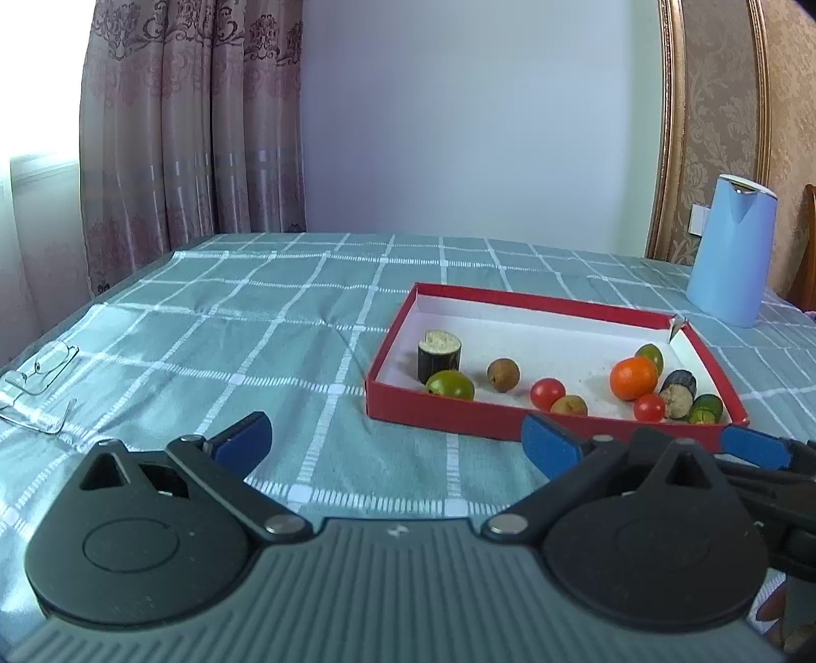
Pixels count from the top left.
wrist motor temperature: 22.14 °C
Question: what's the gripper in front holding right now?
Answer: nothing, it's empty

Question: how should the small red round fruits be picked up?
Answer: gently, so they don't get squashed

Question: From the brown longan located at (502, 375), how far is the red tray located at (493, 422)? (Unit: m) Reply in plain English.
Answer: Estimated: 0.059 metres.

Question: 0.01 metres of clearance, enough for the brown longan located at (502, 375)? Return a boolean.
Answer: false

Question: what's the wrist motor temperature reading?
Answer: the wrist motor is at 22.14 °C.

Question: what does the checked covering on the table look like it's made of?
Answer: fabric

